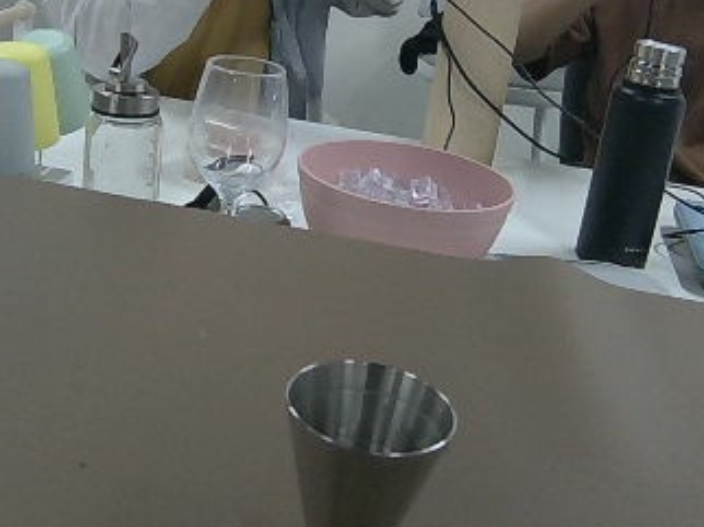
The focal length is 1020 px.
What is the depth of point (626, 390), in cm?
55.3
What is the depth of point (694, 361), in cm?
59.7
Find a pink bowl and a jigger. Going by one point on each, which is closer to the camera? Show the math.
Pink bowl: pixel (462, 232), depth ≈ 83.6 cm
Jigger: pixel (370, 427), depth ≈ 29.8 cm
Comparison: 29.8 < 83.6
Closer: jigger
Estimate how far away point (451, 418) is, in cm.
28.1
